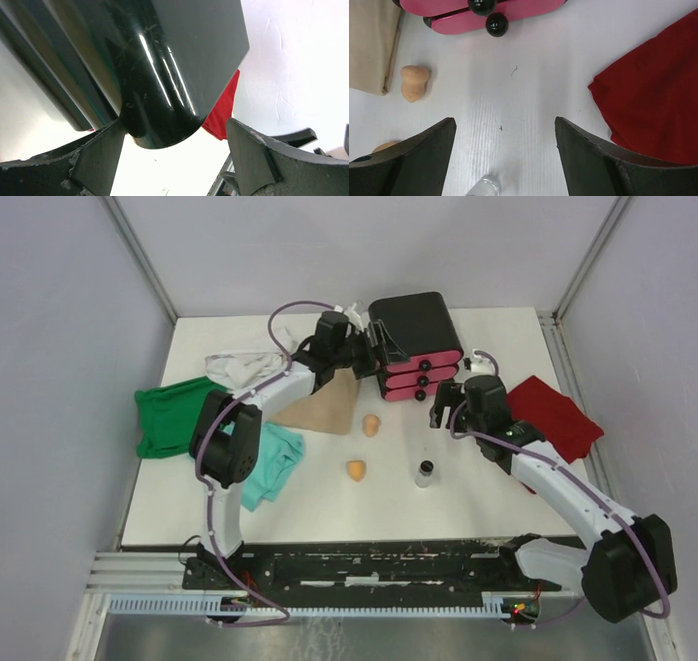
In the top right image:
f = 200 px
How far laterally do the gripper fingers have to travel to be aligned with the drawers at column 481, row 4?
Left: 2.2 centimeters.

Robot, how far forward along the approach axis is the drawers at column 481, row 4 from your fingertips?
About 11.7 centimeters.

